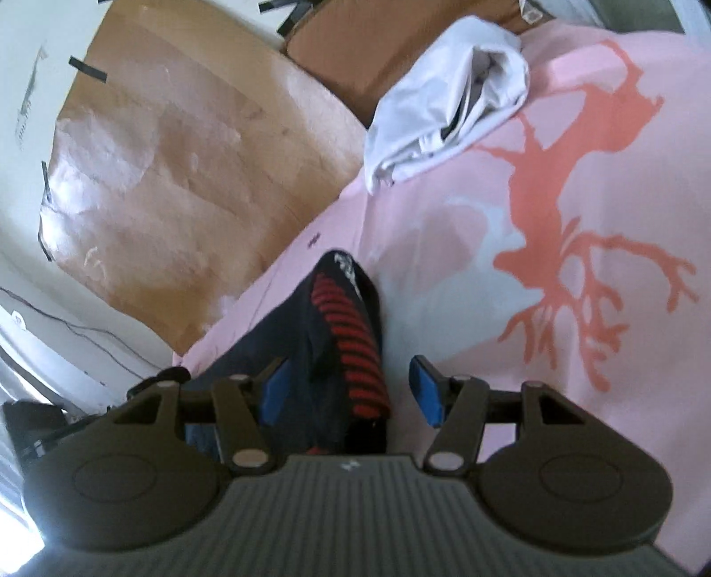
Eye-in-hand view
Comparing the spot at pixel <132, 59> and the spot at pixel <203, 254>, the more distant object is the spot at pixel <203, 254>.
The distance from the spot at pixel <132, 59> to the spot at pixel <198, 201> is 30.4 cm.
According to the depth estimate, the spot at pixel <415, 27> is 29.6 cm from the camera.
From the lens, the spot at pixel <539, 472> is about 5.0 cm away.
